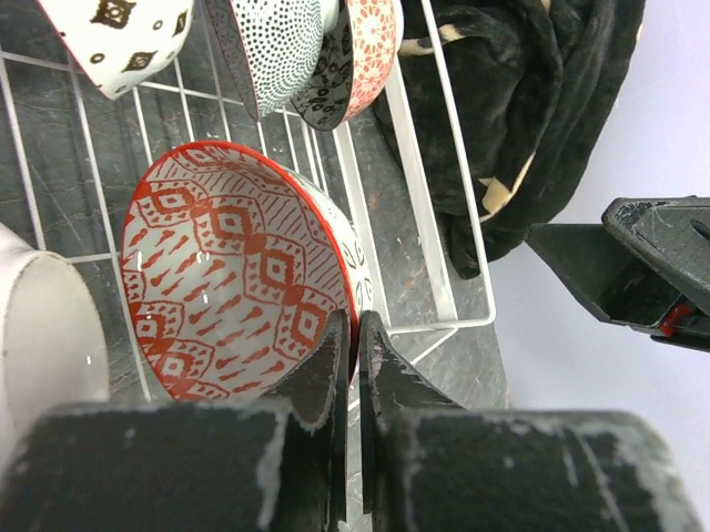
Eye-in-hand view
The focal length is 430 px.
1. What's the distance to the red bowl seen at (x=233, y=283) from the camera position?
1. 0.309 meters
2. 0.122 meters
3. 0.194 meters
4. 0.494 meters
3.
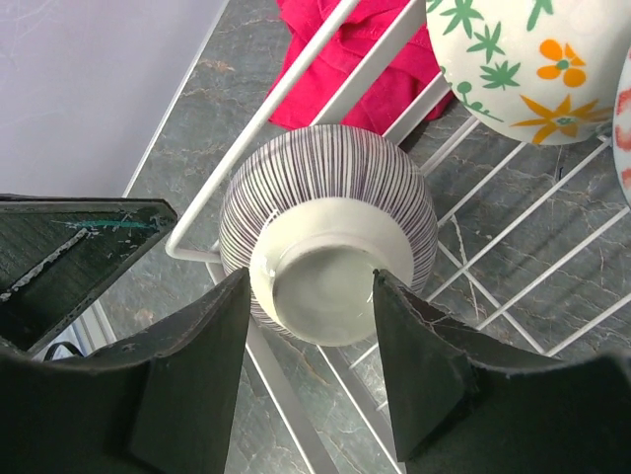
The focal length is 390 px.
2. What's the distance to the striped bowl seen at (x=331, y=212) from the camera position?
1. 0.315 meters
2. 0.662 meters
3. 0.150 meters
3.
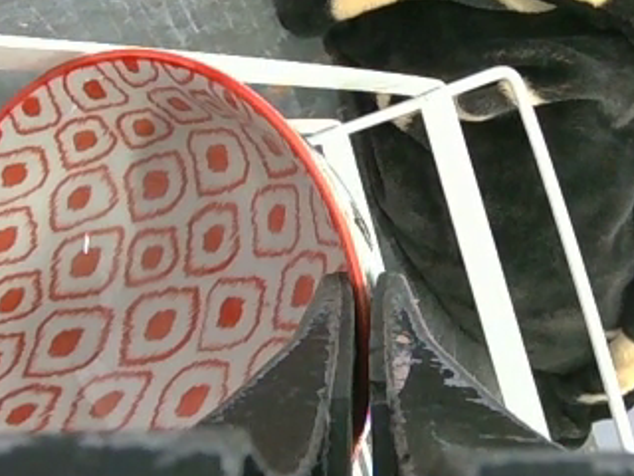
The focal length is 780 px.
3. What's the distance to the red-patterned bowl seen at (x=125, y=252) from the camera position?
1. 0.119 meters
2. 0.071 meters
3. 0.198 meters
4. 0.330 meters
3.
